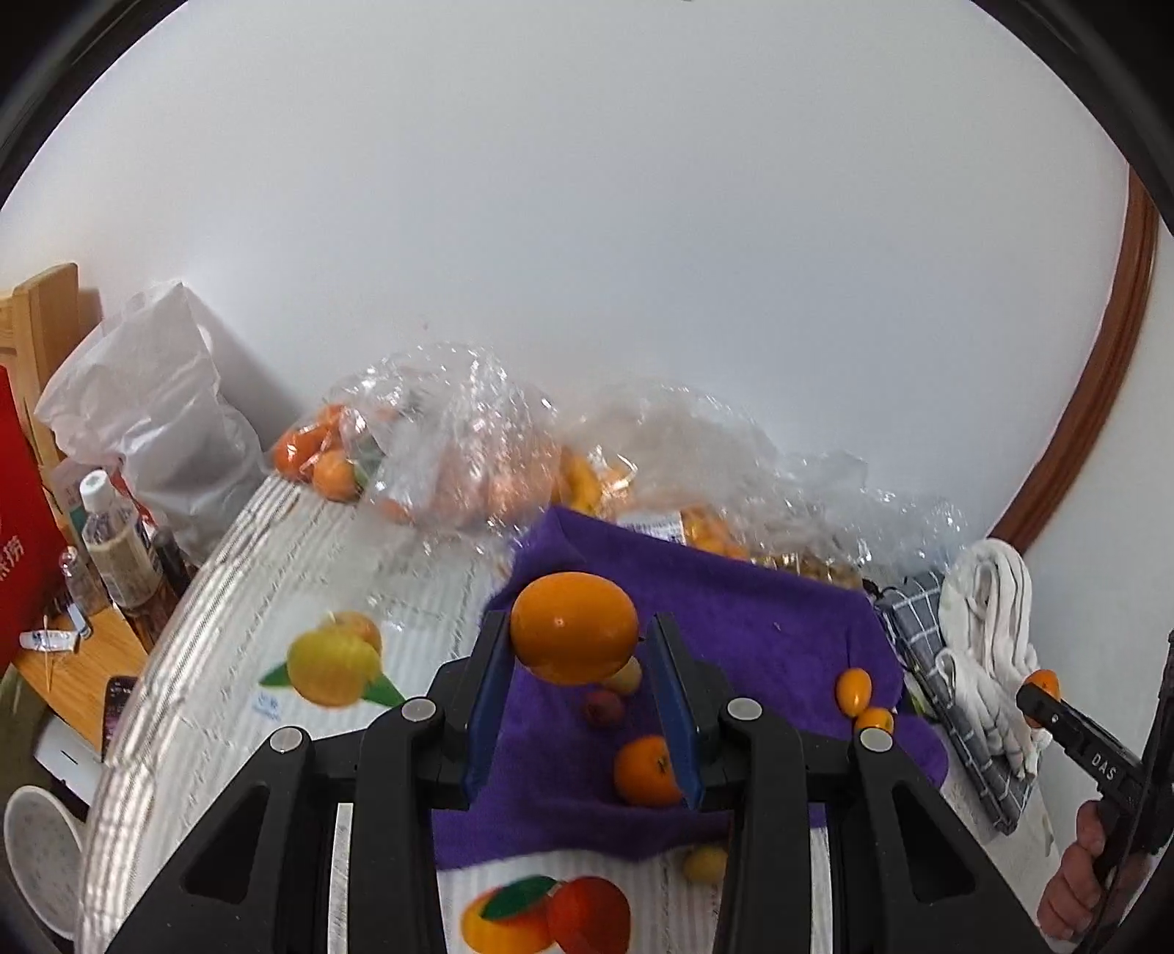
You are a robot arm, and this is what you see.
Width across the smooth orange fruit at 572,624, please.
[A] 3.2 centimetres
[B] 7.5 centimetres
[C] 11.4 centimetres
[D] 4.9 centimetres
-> [A]
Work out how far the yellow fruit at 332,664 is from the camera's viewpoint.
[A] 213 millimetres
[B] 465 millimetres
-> [A]
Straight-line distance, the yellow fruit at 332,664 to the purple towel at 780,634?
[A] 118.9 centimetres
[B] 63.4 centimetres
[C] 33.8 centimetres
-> [C]
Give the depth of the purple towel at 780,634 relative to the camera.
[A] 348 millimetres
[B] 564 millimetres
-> [A]
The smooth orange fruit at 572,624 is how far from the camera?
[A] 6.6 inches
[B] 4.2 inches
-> [B]
